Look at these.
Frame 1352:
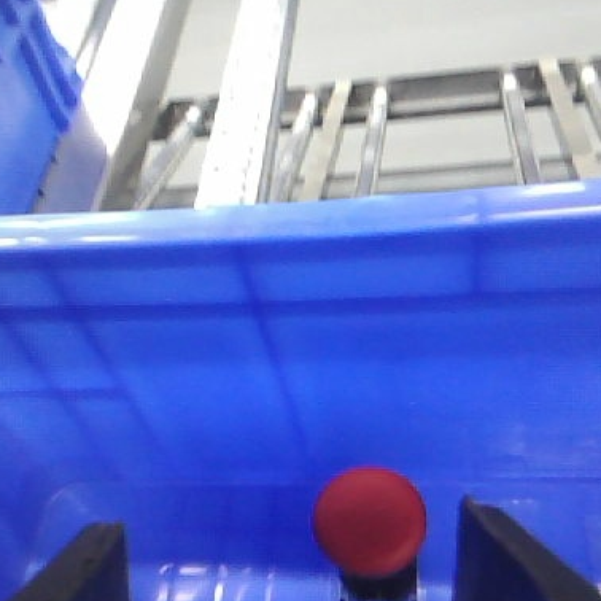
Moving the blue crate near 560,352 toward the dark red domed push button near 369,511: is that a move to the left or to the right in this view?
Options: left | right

left

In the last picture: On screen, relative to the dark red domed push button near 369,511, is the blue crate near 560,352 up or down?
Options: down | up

up

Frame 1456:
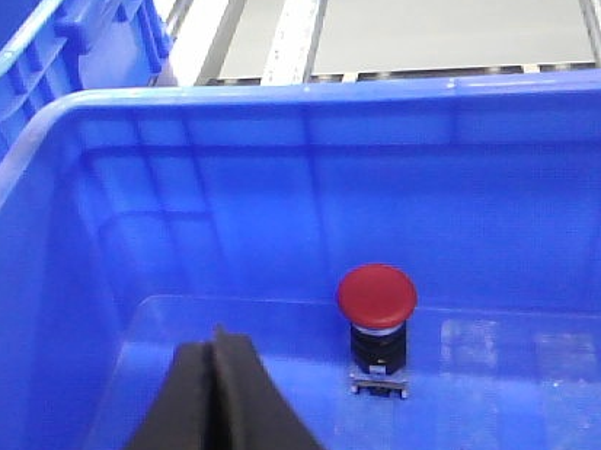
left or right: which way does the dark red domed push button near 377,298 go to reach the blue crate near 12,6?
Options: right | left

left

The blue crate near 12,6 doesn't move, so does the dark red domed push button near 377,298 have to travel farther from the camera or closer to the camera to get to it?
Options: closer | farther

farther

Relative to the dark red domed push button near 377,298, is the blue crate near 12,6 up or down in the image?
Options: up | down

up

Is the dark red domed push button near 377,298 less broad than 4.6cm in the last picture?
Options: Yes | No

Yes

